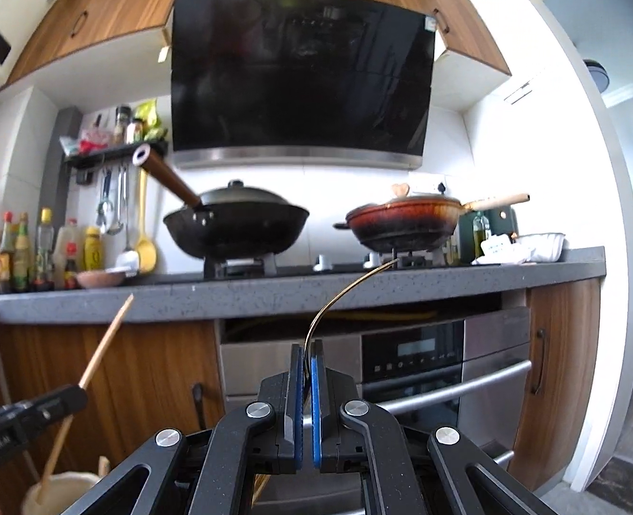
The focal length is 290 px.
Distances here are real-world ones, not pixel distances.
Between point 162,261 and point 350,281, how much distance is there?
753mm

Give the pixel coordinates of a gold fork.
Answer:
[319, 314]

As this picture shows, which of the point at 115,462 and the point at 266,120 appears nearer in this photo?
the point at 115,462

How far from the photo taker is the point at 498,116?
0.964 meters

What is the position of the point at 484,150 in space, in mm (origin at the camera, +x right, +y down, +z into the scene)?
(749, -491, 1093)

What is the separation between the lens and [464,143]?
1.178 metres

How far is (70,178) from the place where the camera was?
32.09 inches

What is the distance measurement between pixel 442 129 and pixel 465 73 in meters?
0.319

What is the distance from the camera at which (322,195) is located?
101.8 cm

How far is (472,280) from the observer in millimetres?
426

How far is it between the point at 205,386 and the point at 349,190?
0.847m

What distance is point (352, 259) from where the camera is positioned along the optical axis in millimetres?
1016

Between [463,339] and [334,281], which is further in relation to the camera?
[463,339]

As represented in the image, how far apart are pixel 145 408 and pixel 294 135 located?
2.904ft

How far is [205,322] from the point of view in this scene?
36.9cm

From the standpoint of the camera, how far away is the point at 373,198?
1.054 metres

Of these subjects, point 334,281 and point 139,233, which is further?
point 139,233

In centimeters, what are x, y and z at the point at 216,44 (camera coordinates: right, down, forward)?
(-30.1, -66.9, 69.3)
